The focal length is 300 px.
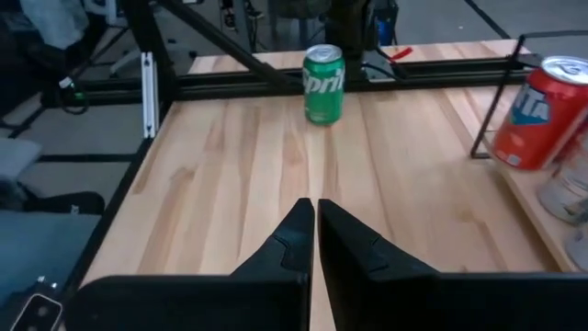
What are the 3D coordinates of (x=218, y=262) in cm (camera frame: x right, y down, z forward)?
(-8.9, 11.9, 36.0)

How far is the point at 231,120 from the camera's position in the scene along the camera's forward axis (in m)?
0.555

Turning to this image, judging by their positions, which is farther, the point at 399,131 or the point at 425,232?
the point at 399,131

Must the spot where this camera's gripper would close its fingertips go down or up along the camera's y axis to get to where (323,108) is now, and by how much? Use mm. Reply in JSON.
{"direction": "up", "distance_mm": 110}

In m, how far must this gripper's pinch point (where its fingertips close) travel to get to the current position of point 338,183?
0.328

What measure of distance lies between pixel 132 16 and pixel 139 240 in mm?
365

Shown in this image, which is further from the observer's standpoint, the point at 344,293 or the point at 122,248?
the point at 122,248

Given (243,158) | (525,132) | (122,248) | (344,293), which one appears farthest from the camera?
(243,158)

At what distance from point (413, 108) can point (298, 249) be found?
0.534m

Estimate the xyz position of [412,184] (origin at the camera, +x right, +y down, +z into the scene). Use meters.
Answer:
(0.171, 0.029, 0.420)

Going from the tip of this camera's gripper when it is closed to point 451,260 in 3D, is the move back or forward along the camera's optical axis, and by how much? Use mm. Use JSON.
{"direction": "forward", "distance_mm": 231}

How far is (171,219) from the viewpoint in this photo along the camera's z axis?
1.342 feet

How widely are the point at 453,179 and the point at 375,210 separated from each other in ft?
0.414

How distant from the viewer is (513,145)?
0.347 metres

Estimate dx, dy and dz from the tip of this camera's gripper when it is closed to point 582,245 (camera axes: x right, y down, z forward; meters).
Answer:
(0.255, 0.057, 0.161)

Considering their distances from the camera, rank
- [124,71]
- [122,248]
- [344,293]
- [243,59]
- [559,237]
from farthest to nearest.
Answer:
1. [124,71]
2. [243,59]
3. [122,248]
4. [559,237]
5. [344,293]

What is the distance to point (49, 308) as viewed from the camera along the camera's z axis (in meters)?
0.309

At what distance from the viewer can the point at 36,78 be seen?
60.3 cm

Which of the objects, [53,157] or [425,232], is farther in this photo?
[53,157]

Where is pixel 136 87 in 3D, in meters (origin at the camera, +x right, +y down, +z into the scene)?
(-0.334, -0.163, 0.638)

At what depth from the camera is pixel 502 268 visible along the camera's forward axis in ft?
1.079

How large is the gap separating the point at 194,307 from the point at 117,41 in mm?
3486

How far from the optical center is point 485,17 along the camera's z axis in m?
2.722

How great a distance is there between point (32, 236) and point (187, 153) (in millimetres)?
469

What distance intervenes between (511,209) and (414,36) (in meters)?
2.625

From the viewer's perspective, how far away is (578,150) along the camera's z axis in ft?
0.922

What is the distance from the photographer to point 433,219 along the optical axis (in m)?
0.379
